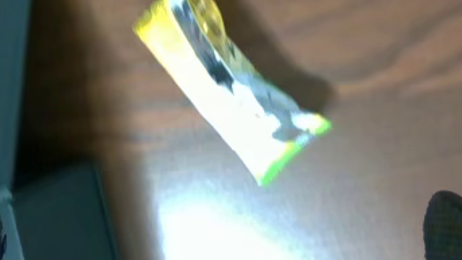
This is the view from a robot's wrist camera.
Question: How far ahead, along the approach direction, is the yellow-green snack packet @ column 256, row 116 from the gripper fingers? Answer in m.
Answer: 0.120 m

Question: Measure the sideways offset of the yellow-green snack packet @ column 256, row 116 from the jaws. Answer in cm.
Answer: right: 2.5 cm

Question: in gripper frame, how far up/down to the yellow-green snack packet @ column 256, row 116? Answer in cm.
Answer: down: 4.4 cm

